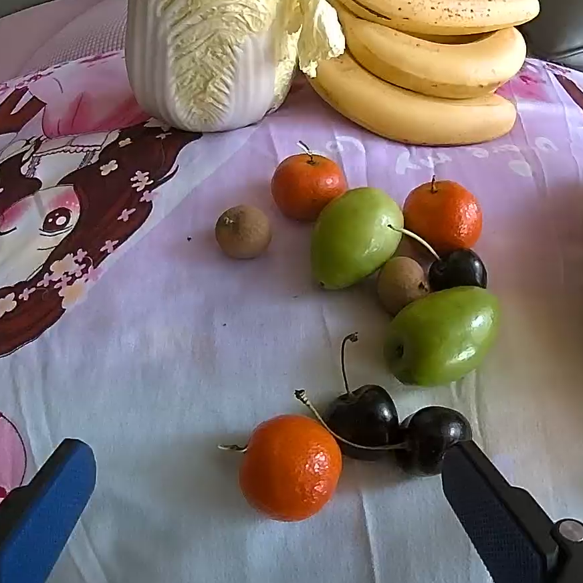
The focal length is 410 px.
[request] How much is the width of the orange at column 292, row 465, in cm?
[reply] Something like 3.2 centimetres.
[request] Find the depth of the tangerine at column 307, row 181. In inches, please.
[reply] 7.5 inches or so.
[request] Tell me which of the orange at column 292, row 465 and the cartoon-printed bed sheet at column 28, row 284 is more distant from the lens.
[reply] The cartoon-printed bed sheet lies farther out.
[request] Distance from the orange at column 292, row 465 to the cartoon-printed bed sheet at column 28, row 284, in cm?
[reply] Roughly 18.0 centimetres in a straight line.
